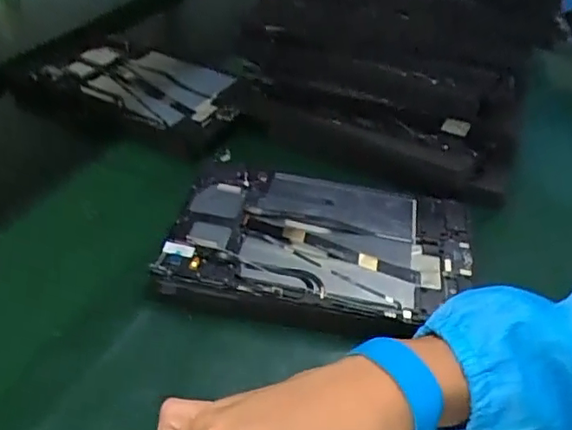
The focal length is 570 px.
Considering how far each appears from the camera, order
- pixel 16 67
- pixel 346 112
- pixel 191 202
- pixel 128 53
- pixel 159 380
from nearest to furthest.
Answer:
1. pixel 159 380
2. pixel 191 202
3. pixel 346 112
4. pixel 16 67
5. pixel 128 53

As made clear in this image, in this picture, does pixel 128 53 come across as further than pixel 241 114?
Yes

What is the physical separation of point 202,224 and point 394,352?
8.81 inches

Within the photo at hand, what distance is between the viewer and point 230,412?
27.2 centimetres

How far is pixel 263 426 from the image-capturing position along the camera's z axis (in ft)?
0.863

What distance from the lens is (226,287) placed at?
1.372ft

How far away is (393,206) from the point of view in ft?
1.678

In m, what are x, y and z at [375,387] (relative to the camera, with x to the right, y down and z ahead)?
(0.044, 0.084, 0.276)

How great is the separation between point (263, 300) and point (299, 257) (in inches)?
1.95

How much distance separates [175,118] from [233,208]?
0.536 feet

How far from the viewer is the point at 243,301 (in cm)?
41.6

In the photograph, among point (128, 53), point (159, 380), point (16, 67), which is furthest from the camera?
point (128, 53)

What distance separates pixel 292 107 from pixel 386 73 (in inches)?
4.05

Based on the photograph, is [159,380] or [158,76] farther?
[158,76]

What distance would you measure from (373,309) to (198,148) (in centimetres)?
26.7

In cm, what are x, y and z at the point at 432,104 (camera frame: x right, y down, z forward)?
(13.5, -10.2, 52.5)

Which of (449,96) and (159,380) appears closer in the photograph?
(159,380)

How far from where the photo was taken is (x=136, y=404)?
373mm

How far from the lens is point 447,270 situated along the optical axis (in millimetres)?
452

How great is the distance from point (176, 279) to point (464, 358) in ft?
0.705

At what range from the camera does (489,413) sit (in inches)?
11.39

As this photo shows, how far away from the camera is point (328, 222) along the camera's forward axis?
0.483 m

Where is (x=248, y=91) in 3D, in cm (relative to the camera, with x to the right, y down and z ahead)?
(-4.1, -13.5, 62.2)
